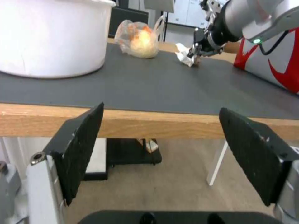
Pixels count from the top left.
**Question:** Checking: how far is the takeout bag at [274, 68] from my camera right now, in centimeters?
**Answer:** 41.1 centimeters

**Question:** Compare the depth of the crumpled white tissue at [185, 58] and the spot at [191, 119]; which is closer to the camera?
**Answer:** the spot at [191, 119]

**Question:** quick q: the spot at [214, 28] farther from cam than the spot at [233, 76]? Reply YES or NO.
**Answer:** NO

